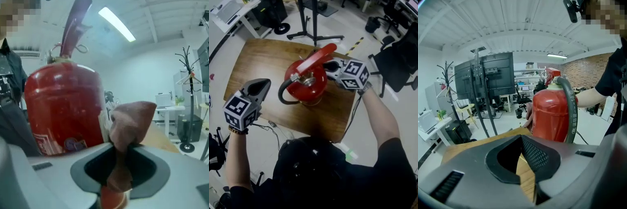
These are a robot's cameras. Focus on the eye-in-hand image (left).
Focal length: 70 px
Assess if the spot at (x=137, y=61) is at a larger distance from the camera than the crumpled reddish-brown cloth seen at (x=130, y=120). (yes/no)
Yes.
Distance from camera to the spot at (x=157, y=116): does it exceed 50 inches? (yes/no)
Yes.
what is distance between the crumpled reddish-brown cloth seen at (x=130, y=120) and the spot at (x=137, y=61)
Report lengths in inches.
107.0
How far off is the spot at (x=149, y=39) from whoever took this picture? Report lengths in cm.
168.8
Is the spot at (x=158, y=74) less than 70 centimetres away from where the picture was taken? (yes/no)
No.
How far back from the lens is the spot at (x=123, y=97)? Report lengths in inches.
108.5
